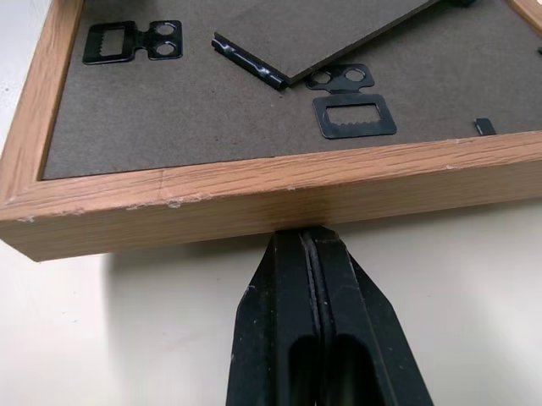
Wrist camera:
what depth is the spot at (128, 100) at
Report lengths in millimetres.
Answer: 95 millimetres
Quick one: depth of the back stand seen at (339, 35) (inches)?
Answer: 4.4 inches
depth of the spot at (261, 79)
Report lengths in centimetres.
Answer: 10.5 centimetres
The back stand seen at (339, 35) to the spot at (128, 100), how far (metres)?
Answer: 0.072 metres
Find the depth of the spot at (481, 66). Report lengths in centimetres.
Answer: 11.7 centimetres
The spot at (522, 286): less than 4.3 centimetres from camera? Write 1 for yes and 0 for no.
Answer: 0
